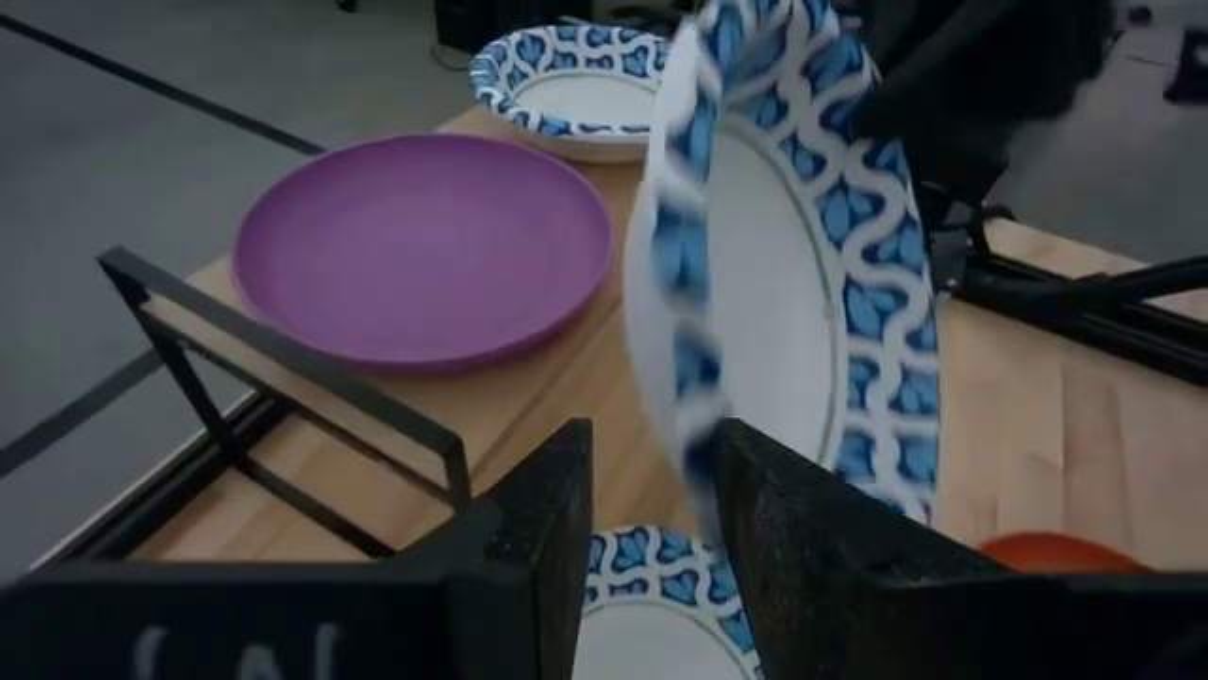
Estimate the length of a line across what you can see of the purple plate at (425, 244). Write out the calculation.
Real size ≈ 19.0 cm
Edge pixels: (234, 252), (610, 252)
Apparent size = 610 - 234 = 376 px
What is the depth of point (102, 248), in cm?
188.1
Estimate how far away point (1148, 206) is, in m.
2.05
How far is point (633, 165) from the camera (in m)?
0.43
